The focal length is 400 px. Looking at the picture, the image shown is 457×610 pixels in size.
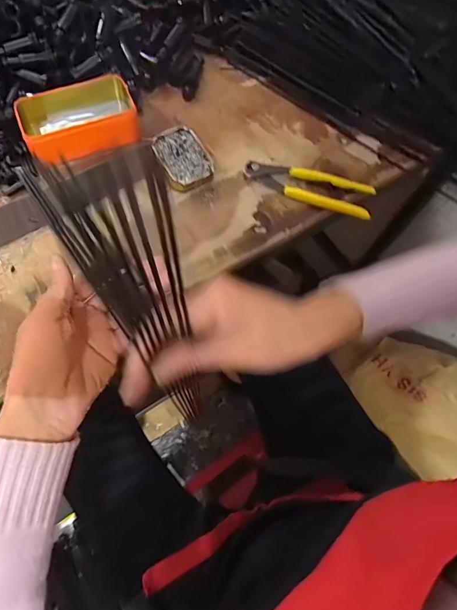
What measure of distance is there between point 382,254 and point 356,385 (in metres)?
0.365

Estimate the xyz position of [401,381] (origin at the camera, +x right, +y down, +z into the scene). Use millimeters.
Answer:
(361, 159, 868)

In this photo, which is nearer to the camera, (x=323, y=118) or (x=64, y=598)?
(x=323, y=118)

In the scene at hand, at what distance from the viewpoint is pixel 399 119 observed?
1.774 feet

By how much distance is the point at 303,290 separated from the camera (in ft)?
4.285

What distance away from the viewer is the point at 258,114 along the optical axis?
1.828 feet

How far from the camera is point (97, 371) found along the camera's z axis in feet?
0.993

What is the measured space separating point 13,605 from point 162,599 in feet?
0.689

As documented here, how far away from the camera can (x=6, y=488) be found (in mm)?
246

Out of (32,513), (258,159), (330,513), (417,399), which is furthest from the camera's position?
(417,399)

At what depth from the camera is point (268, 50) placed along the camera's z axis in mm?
576

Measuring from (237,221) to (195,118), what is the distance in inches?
6.99

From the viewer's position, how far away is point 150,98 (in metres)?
0.547

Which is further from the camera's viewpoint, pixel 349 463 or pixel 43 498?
pixel 349 463

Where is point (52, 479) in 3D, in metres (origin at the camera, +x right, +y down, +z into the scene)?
(-0.121, 0.119, 0.269)

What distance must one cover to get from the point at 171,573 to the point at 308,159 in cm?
51.3

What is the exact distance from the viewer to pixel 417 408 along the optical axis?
0.851 meters

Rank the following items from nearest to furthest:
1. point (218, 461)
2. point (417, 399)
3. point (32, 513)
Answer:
point (32, 513)
point (417, 399)
point (218, 461)

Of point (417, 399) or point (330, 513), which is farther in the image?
point (417, 399)

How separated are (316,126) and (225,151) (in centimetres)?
13.9

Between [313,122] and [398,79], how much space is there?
11.7 centimetres

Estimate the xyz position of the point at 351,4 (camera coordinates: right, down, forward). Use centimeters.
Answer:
(17.2, -42.4, 55.4)

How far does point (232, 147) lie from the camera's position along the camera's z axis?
0.527 metres
